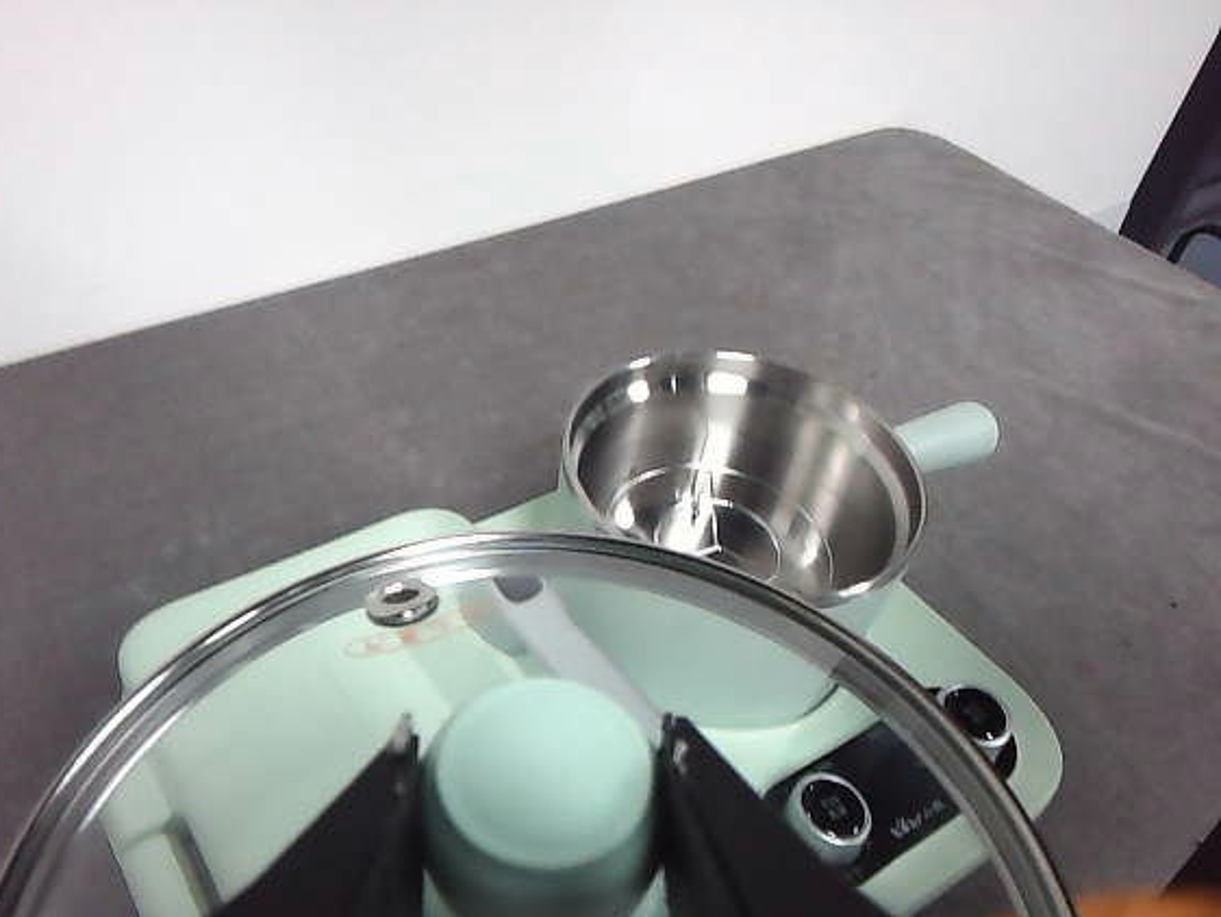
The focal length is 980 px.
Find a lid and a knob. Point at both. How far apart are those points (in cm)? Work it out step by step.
Lid: at (489, 707), depth: about 11.3 cm
Knob: at (826, 813), depth: about 38.9 cm
Gap in the image plane: about 15.0 cm
Depth gap = 38.9 - 11.3 = 27.6 cm
Distance = sqrt(gap in the image plane^2 + depth gap^2) = sqrt(15.0^2 + 27.6^2) = 31.4 cm
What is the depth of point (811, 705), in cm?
44.1
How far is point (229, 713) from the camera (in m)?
0.400
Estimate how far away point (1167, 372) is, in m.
0.763
